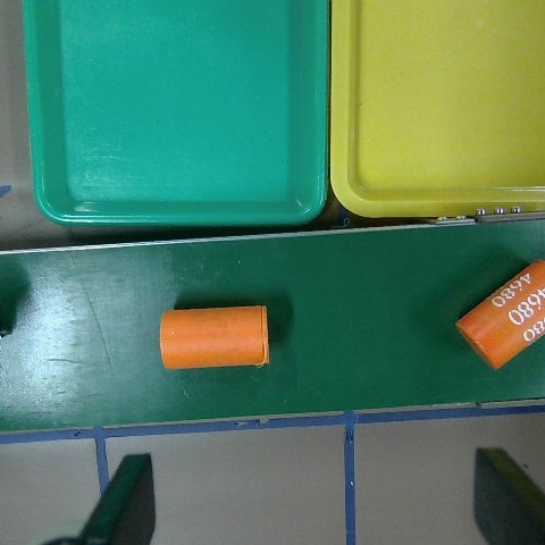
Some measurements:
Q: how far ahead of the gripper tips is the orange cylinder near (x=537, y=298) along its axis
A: Around 25.0 centimeters.
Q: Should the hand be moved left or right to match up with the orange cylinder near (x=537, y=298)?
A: Right.
